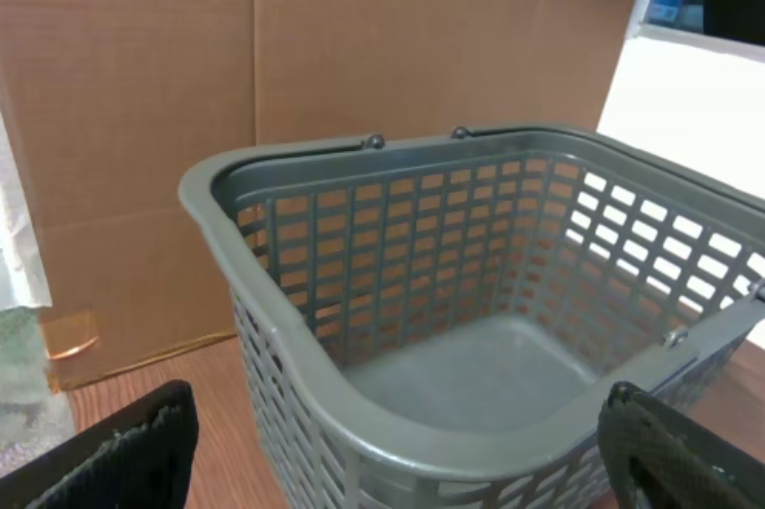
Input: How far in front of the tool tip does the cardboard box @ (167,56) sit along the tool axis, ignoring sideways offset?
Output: 36.2 centimeters
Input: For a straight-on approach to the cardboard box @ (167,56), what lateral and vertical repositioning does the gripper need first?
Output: 18.9 centimeters left and 2.2 centimeters up
